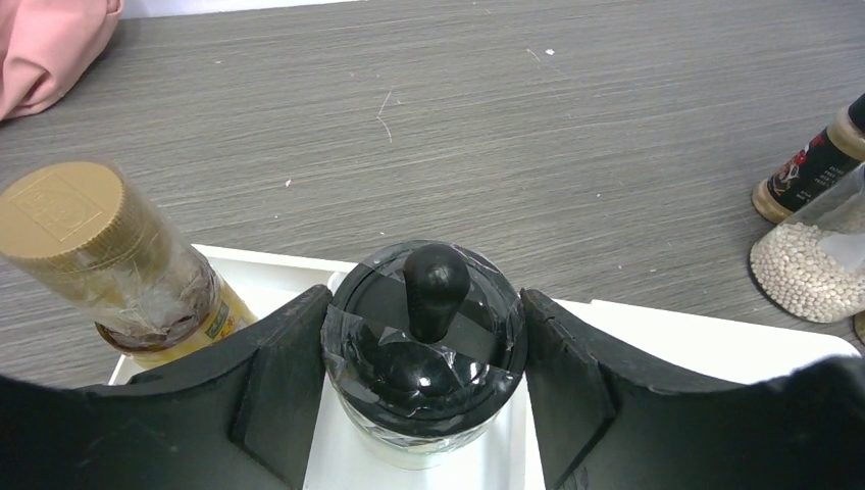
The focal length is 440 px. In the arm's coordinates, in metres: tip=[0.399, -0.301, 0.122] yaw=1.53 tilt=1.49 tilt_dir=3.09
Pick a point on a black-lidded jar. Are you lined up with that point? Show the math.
Black-lidded jar: at (428, 357)
Spot straight below the gripper: (411, 393)
Offset right in the image ≈ 0.000 m
Offset up in the image ≈ -0.025 m (measured in the arm's xy plane; from this camera angle, the point appears above the landing spot)
Image right, in the arm's axes = (cos(yaw), sin(yaw)) = (cos(1.53), sin(1.53)) = (0.041, 0.999)
Image up, in the arm's axes = (-sin(yaw), cos(yaw)) = (-0.999, 0.041)
Move = offset right × image right + offset up × image up = 0.000 × (0.041, 0.999) + (-0.025) × (-0.999, 0.041) = (0.025, -0.001) m
New position = tip + move = (0.399, -0.301) + (0.025, -0.001) = (0.424, -0.302) m
Length of the move = √(0.025² + (-0.001)²) = 0.025 m
Lined up (within 0.02 m)? 0.025 ≥ 0.02, so no
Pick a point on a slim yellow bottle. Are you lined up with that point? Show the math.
Slim yellow bottle: at (112, 255)
Spot straight below the gripper: (411, 393)
Offset right in the image ≈ -0.075 m
Offset up in the image ≈ -0.014 m (measured in the arm's xy plane; from this camera angle, the point appears above the landing spot)
Image right, in the arm's axes = (cos(yaw), sin(yaw)) = (cos(1.53), sin(1.53)) = (0.041, 0.999)
Image up, in the arm's axes = (-sin(yaw), cos(yaw)) = (-0.999, 0.041)
Move = offset right × image right + offset up × image up = -0.075 × (0.041, 0.999) + (-0.014) × (-0.999, 0.041) = (0.011, -0.075) m
New position = tip + move = (0.399, -0.301) + (0.011, -0.075) = (0.410, -0.376) m
Length of the move = √(0.011² + (-0.075)²) = 0.076 m
Lined up (within 0.02 m)? 0.076 ≥ 0.02, so no
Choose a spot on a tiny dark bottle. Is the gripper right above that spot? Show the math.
Tiny dark bottle: at (816, 168)
Spot straight below the gripper: (411, 393)
Offset right in the image ≈ 0.246 m
Offset up in the image ≈ 0.125 m
Image right, in the arm's axes = (cos(yaw), sin(yaw)) = (cos(1.53), sin(1.53)) = (0.041, 0.999)
Image up, in the arm's axes = (-sin(yaw), cos(yaw)) = (-0.999, 0.041)
Move = offset right × image right + offset up × image up = 0.246 × (0.041, 0.999) + 0.125 × (-0.999, 0.041) = (-0.115, 0.251) m
New position = tip + move = (0.399, -0.301) + (-0.115, 0.251) = (0.284, -0.050) m
Length of the move = √((-0.115)² + 0.251²) = 0.276 m
Lined up (within 0.02 m)? 0.276 ≥ 0.02, so no
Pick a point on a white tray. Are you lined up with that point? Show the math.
White tray: at (653, 332)
Spot straight below the gripper: (411, 393)
Offset right in the image ≈ 0.123 m
Offset up in the image ≈ 0.024 m
Image right, in the arm's axes = (cos(yaw), sin(yaw)) = (cos(1.53), sin(1.53)) = (0.041, 0.999)
Image up, in the arm's axes = (-sin(yaw), cos(yaw)) = (-0.999, 0.041)
Move = offset right × image right + offset up × image up = 0.123 × (0.041, 0.999) + 0.024 × (-0.999, 0.041) = (-0.019, 0.124) m
New position = tip + move = (0.399, -0.301) + (-0.019, 0.124) = (0.380, -0.177) m
Length of the move = √((-0.019)² + 0.124²) = 0.125 m
Lined up (within 0.02 m)? 0.125 ≥ 0.02, so no
